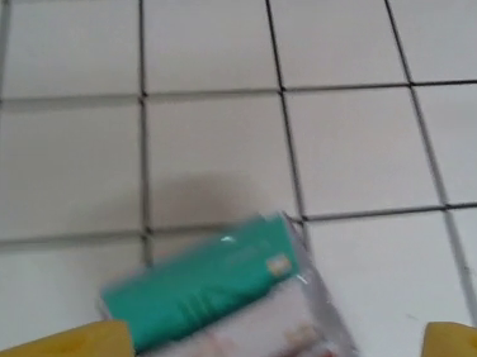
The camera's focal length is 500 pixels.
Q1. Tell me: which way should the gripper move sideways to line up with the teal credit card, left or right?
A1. Left

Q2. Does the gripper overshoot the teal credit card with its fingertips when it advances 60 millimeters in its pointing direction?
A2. No

